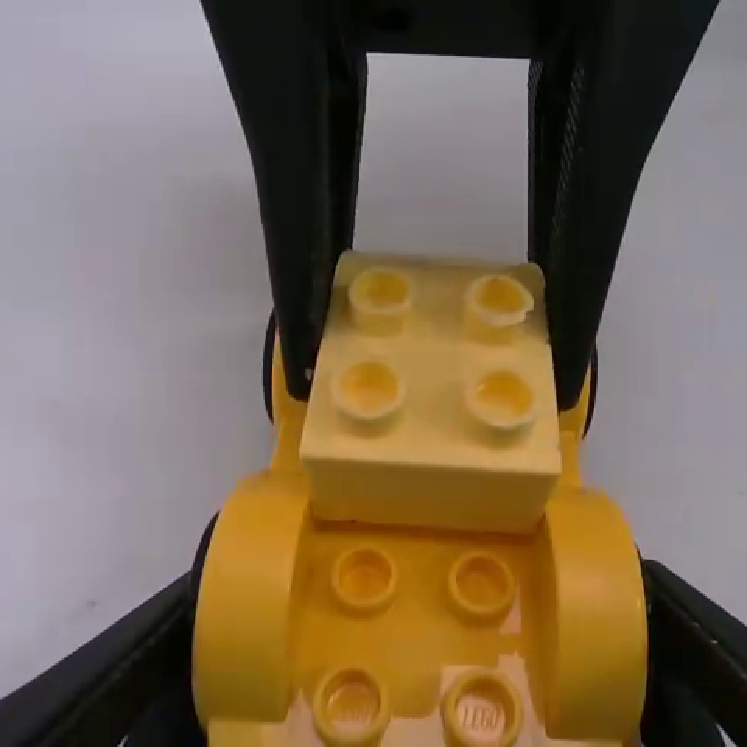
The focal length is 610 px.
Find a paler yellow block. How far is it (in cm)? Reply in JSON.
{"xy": [434, 408], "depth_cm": 8.0}
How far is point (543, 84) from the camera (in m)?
0.114
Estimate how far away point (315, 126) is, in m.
0.076
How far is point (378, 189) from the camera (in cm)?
19.4
